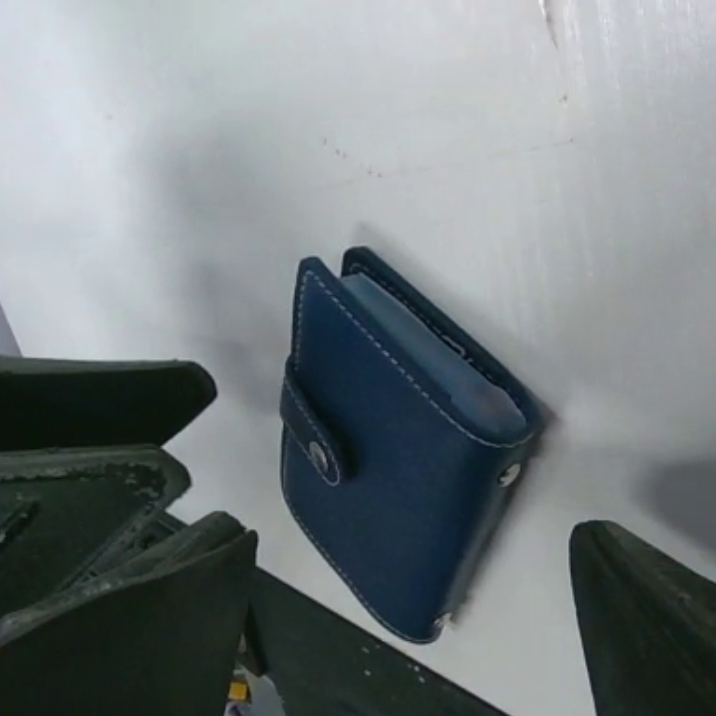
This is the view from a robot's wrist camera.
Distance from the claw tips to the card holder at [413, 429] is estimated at 3.2 cm.
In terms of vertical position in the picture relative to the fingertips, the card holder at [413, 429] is further up.
